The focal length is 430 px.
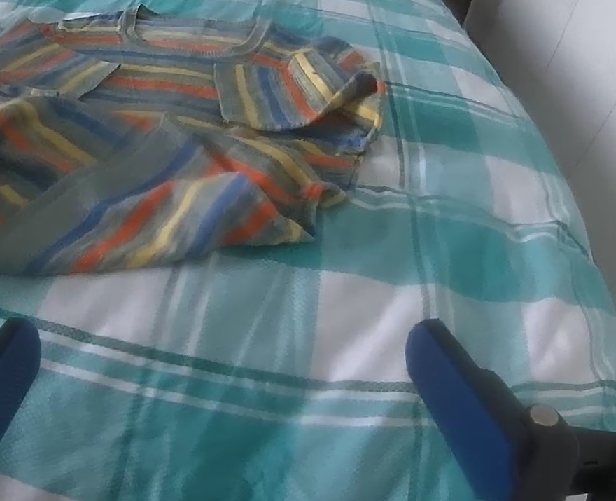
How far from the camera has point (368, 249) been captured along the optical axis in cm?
30.8

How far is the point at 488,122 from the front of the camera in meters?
0.445

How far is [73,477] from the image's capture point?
17.7 cm

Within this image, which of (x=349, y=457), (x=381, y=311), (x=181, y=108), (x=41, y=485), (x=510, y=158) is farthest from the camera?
(x=510, y=158)

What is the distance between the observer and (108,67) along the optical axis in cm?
37.5

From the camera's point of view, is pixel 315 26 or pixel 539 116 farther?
pixel 539 116

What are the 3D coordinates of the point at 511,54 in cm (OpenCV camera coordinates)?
(87.2, -74.9, 149.4)

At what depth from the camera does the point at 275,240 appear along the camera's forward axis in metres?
0.279

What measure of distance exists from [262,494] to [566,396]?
22.3 centimetres

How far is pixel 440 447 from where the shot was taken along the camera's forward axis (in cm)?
23.6

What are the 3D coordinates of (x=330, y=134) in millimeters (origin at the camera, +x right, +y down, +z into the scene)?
(22, -103, 379)

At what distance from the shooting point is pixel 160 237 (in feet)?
0.859

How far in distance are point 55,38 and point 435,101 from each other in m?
0.447

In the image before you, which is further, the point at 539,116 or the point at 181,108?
the point at 539,116

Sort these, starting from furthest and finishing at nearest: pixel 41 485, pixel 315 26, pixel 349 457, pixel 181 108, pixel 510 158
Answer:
pixel 315 26, pixel 510 158, pixel 181 108, pixel 349 457, pixel 41 485

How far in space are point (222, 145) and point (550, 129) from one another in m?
1.353

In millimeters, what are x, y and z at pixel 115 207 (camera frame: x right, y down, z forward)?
(-130, -28, 272)

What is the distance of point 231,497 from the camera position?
0.199 meters

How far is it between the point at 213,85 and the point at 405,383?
0.314 m

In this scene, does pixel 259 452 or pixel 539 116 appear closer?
pixel 259 452

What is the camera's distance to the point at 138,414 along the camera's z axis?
20.7 cm

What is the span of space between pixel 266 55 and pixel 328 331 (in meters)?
0.319

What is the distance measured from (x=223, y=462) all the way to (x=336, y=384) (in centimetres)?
7.9
